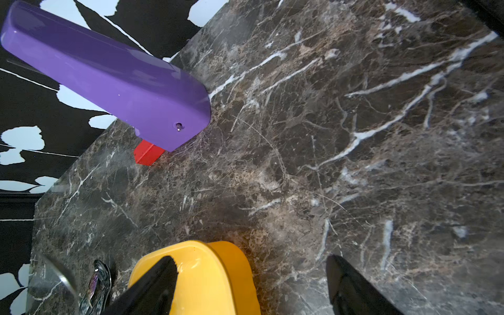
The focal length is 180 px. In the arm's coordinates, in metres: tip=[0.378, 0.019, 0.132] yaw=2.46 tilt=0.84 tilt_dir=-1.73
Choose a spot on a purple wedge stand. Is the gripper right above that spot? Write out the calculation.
Purple wedge stand: pixel (153, 95)
Going straight down, the gripper lands at: (303, 234)
Gap right in the picture ≈ -0.154 m
Gap up in the picture ≈ 0.155 m
Picture right, in the arm's axes = (cos(yaw), sin(yaw)) = (cos(2.46), sin(2.46)) = (-0.777, 0.630)
Picture up, in the arm's axes = (-sin(yaw), cos(yaw)) = (-0.630, -0.777)
Move = gap right × picture right + gap up × picture up = -0.154 × (-0.777, 0.630) + 0.155 × (-0.630, -0.777) = (0.022, -0.217) m
Goal = tip + move = (0.378, 0.019) + (0.022, -0.217) = (0.400, -0.198) m
Length of the move = √(0.022² + (-0.217)²) = 0.218 m
Lined up (within 0.02 m)? 0.218 ≥ 0.02, so no
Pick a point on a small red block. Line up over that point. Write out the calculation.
Small red block: pixel (147, 152)
Going straight down, the gripper lands at: (303, 234)
Gap right in the picture ≈ -0.262 m
Gap up in the picture ≈ 0.117 m
Picture right, in the arm's axes = (cos(yaw), sin(yaw)) = (cos(2.46), sin(2.46)) = (-0.777, 0.630)
Picture up, in the arm's axes = (-sin(yaw), cos(yaw)) = (-0.630, -0.777)
Move = gap right × picture right + gap up × picture up = -0.262 × (-0.777, 0.630) + 0.117 × (-0.630, -0.777) = (0.130, -0.256) m
Goal = tip + move = (0.378, 0.019) + (0.130, -0.256) = (0.508, -0.237) m
Length of the move = √(0.130² + (-0.256)²) = 0.287 m
Lined up already (within 0.02 m)? 0.287 ≥ 0.02, so no
